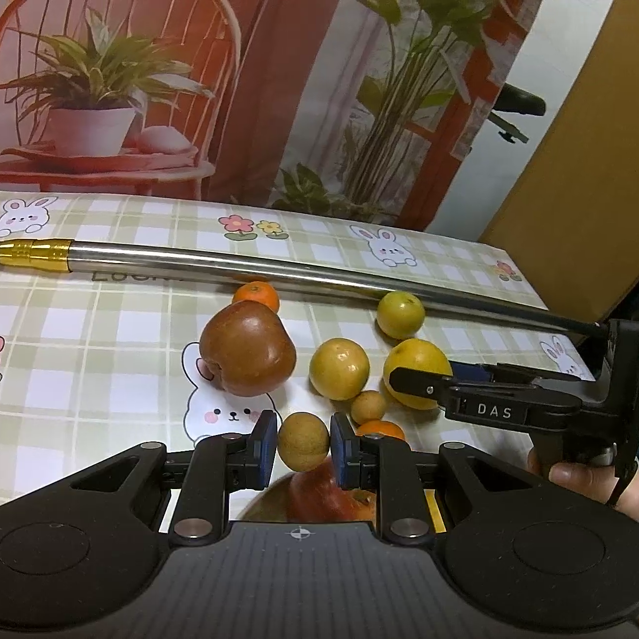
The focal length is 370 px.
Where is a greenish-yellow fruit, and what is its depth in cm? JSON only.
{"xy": [401, 314], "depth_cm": 33.6}
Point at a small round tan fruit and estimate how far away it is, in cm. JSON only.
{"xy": [303, 442], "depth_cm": 14.4}
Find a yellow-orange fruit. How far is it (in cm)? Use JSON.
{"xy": [339, 368], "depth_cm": 26.7}
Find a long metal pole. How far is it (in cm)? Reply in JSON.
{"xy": [259, 270], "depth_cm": 33.0}
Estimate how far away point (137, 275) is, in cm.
30.7
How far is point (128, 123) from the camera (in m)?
0.456
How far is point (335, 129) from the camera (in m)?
0.572
